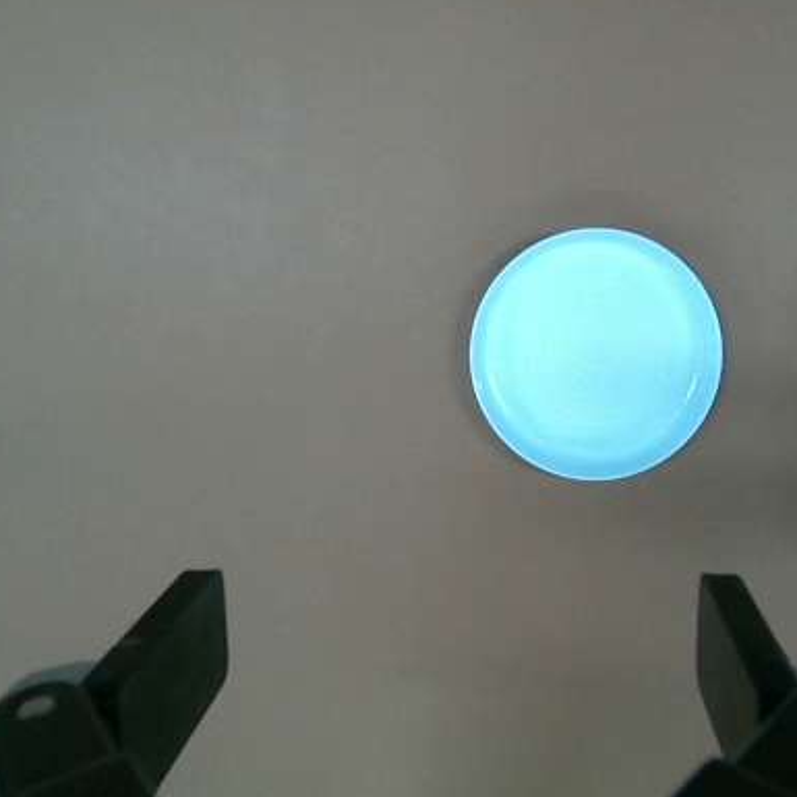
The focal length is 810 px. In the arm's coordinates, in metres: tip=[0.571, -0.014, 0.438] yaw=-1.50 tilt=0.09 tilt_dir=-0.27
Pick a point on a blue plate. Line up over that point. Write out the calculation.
Blue plate: at (597, 357)
Where the gripper would land: (482, 396)
Error right in the image ≈ 0.086 m
Error up in the image ≈ 0.027 m
Image right, in the arm's axes = (cos(yaw), sin(yaw)) = (cos(-1.50), sin(-1.50)) = (0.071, -0.997)
Image up, in the arm's axes = (-sin(yaw), cos(yaw)) = (0.997, 0.071)
Move = error right × image right + error up × image up = 0.086 × (0.071, -0.997) + 0.027 × (0.997, 0.071) = (0.033, -0.084) m
New position = tip + move = (0.571, -0.014) + (0.033, -0.084) = (0.604, -0.098) m
Length of the move = √(0.033² + (-0.084)²) = 0.090 m
Lined up to begin with (within 0.02 m)? 0.090 ≥ 0.02, so no
